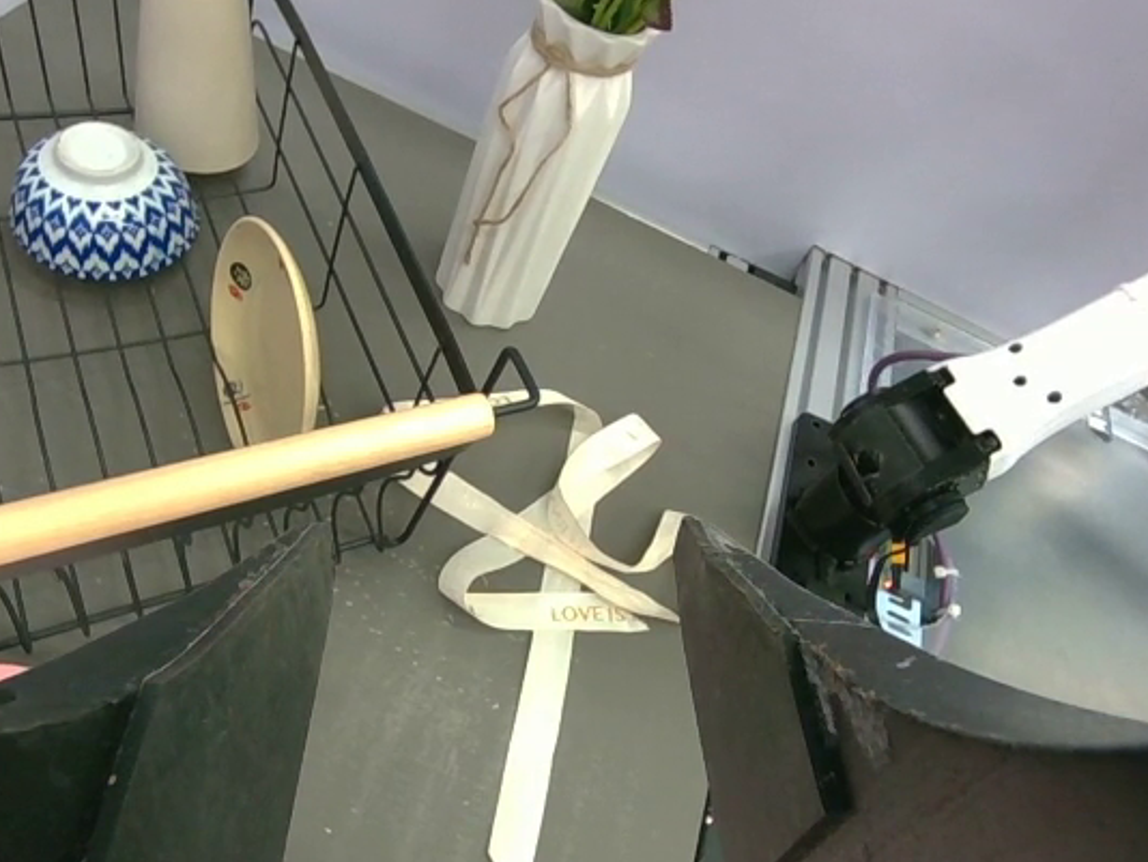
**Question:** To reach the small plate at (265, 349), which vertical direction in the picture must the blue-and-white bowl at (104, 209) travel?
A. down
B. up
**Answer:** A.

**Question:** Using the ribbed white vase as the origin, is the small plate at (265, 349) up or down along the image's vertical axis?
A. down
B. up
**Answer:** A.

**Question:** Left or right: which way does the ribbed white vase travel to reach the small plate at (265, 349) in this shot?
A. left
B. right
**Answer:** A.

